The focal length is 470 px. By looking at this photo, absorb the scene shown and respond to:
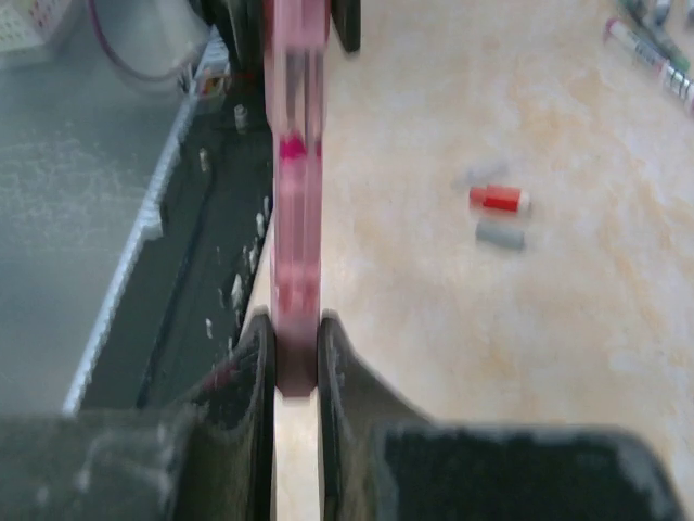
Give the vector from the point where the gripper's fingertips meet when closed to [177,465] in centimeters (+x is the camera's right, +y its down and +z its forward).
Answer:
(0.3, -0.7, -11.6)

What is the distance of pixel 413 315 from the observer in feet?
1.053

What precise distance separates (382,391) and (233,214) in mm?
329

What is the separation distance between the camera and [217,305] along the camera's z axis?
35.7 cm

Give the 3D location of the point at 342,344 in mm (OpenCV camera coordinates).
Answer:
(-1, 21, 118)

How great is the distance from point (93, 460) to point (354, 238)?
33.2cm

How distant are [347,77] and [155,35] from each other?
282 millimetres

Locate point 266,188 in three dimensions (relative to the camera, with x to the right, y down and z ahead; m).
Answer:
(-0.071, -0.062, 0.403)

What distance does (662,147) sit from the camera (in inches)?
13.34

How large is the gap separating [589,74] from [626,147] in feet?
0.256

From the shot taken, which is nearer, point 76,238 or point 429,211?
point 429,211

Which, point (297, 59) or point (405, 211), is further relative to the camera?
point (405, 211)

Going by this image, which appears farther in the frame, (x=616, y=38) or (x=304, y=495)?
(x=616, y=38)

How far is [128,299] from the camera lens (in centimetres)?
37.4

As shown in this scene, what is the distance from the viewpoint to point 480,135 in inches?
14.94

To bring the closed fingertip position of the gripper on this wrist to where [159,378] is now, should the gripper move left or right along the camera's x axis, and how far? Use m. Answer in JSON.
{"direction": "left", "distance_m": 0.125}

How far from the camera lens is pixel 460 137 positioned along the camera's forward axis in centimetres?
38.4

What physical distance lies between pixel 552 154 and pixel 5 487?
382mm

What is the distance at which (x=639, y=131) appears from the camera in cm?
34.9

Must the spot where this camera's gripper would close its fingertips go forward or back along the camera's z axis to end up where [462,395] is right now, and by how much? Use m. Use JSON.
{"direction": "forward", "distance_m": 0.141}

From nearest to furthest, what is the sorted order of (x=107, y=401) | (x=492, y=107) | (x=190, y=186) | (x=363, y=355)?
(x=363, y=355) → (x=107, y=401) → (x=492, y=107) → (x=190, y=186)

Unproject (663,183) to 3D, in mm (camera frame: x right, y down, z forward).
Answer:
(210, -51, 325)

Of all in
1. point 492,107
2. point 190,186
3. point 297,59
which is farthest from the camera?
point 190,186

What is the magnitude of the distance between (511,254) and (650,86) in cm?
17.6

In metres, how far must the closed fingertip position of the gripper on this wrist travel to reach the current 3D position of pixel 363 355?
0.173

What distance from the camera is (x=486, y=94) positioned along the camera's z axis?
1.308ft

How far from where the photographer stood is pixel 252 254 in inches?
14.68
